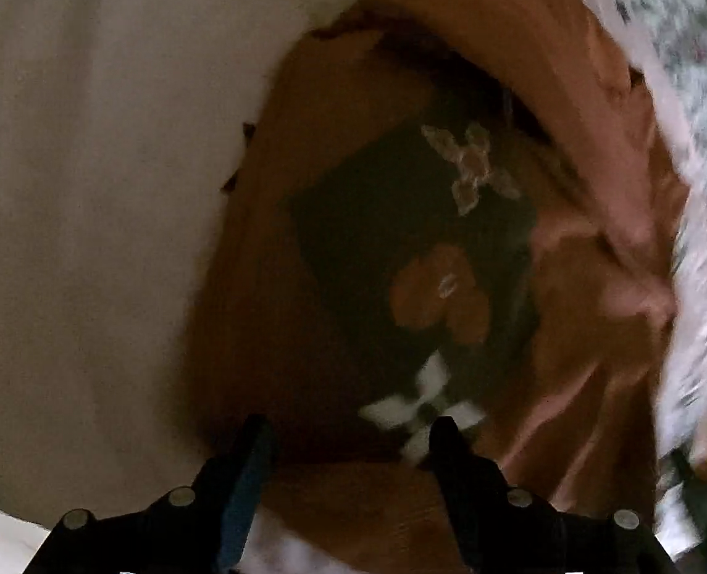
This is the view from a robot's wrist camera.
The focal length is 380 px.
Measured from the camera, the closer of the point at 467,175 and the point at 372,402 is the point at 372,402.
The distance between the lens and the point at 370,389 is 14.8 centimetres.
The distance separating the point at 73,371 and the point at 433,164 is roughly 16.7 centimetres.
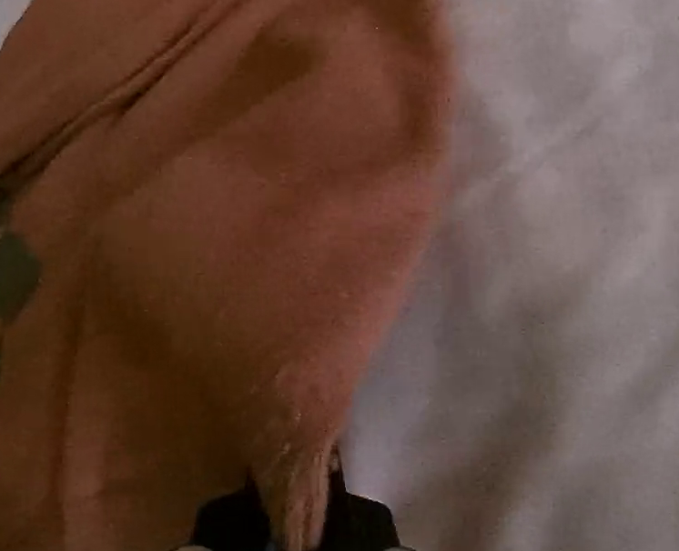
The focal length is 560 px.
Measured from the camera, the closer of the point at 356,122 and the point at 580,545 is the point at 580,545.
The distance between the lens and the point at 508,492 is 13.2 centimetres.
The distance separating the point at 414,170 and the point at 359,38 is roughly 7.6 centimetres.
